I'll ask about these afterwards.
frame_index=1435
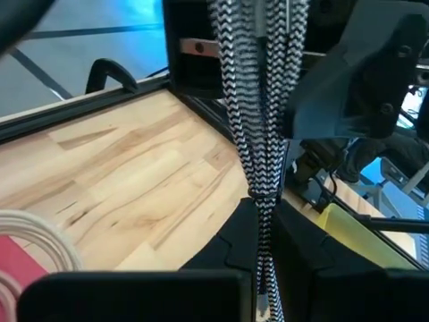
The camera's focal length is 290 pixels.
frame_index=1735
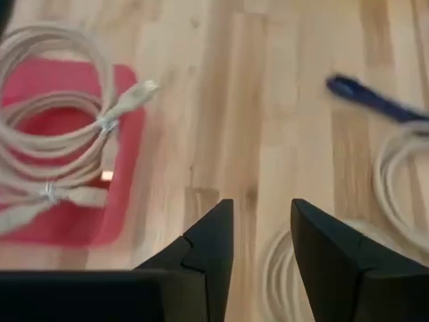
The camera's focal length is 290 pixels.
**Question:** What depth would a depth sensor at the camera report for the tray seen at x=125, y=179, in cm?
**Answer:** about 33.0 cm

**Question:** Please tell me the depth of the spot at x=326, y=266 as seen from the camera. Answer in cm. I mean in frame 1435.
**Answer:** about 5.7 cm

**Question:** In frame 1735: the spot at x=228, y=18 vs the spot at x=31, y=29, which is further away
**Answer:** the spot at x=228, y=18

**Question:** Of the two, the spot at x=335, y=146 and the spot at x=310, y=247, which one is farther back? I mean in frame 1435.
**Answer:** the spot at x=335, y=146

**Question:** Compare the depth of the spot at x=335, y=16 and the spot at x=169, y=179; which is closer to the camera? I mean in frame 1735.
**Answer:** the spot at x=169, y=179

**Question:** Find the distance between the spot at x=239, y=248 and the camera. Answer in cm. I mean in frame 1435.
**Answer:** about 6.7 cm

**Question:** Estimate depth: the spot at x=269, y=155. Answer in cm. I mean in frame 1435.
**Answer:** about 9.1 cm

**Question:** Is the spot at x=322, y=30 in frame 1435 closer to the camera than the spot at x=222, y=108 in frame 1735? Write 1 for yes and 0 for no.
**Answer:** 1

